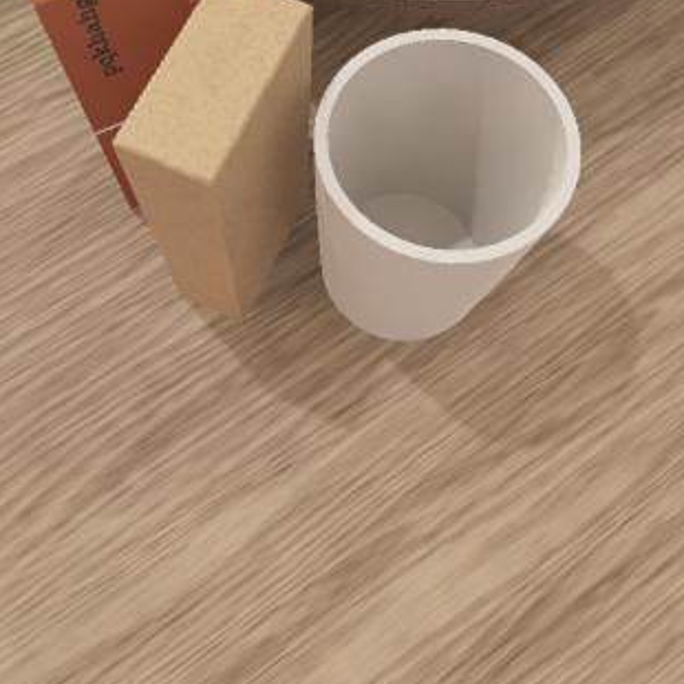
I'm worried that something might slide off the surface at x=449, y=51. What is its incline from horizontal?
87 deg
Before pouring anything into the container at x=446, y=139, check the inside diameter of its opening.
2.6 inches
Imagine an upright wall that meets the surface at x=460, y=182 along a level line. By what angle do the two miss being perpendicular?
86 deg
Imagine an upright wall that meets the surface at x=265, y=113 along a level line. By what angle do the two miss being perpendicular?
89 deg
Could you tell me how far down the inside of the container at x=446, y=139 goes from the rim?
3.4 inches
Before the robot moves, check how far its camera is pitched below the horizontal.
74 deg
